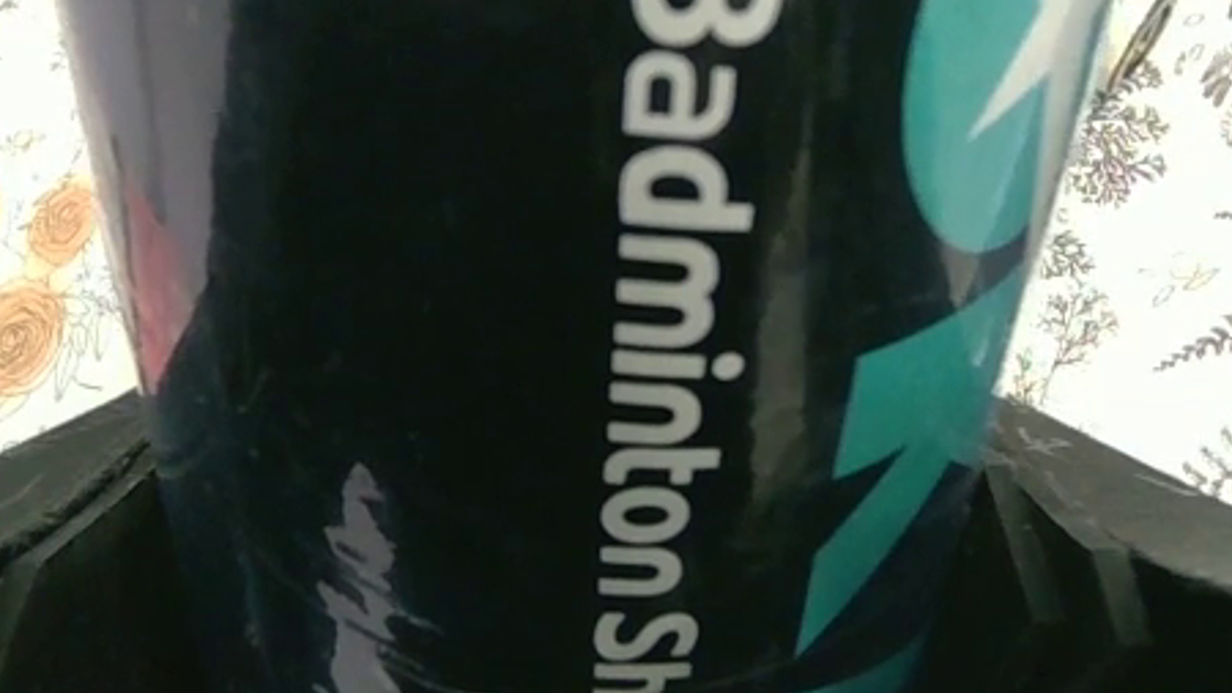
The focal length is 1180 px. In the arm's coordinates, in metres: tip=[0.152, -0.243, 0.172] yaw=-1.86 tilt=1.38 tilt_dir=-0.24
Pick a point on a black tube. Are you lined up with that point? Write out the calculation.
Black tube: at (581, 94)
Where the gripper would land, going straight down: (582, 336)
Error right in the image ~ 0.026 m
Error up in the image ~ -0.026 m, ignoring height (the point only appears above the landing spot because of the viewpoint)
Image right, in the arm's axes = (cos(yaw), sin(yaw)) = (cos(-1.86), sin(-1.86)) = (-0.285, -0.958)
Image up, in the arm's axes = (-sin(yaw), cos(yaw)) = (0.958, -0.285)
Move = error right * image right + error up * image up = 0.026 * (-0.285, -0.958) + (-0.026) * (0.958, -0.285) = (-0.032, -0.017) m
New position = tip + move = (0.152, -0.243) + (-0.032, -0.017) = (0.120, -0.260) m
Distance to move = sqrt((-0.032)**2 + (-0.017)**2) = 0.036 m
Lined up (within 0.02 m)? 0.036 >= 0.02, so no
